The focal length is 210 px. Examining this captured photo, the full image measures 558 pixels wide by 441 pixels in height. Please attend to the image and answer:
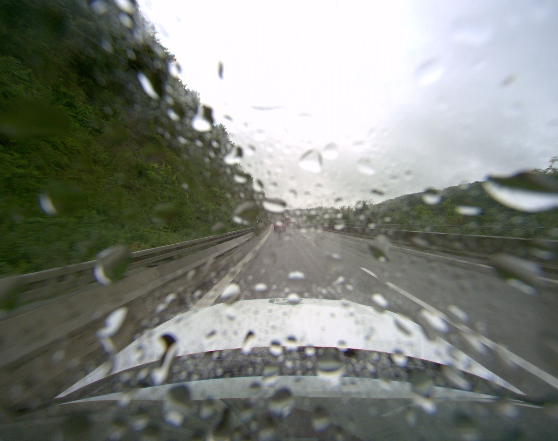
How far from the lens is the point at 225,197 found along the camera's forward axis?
26.4 metres

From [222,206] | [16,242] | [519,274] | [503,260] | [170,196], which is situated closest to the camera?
[16,242]

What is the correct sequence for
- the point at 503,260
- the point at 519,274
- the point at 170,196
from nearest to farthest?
the point at 519,274 < the point at 503,260 < the point at 170,196

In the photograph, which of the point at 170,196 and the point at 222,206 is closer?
the point at 170,196

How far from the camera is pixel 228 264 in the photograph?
7.47 meters

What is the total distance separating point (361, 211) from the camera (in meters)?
33.8

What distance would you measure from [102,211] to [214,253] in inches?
157

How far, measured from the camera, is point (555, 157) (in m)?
9.81

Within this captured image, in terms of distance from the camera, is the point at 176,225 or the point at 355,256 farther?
the point at 176,225

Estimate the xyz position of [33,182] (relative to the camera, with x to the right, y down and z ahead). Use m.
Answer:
(-6.95, -1.02, 5.81)

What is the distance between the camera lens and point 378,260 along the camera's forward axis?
8.10m

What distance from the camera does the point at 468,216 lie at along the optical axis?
2370cm

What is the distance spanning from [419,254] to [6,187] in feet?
47.0

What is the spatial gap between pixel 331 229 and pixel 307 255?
24.6 metres

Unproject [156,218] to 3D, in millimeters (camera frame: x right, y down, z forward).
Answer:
(-6120, -26, 10112)

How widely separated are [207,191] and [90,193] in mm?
15225

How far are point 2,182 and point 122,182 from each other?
476cm

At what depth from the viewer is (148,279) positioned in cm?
442

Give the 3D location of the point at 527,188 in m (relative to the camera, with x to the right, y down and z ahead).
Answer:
(12.83, -1.62, 10.97)

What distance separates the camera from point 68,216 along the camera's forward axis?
5942 mm

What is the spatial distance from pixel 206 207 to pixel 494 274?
16.4 meters

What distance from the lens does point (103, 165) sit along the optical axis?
10.3 meters
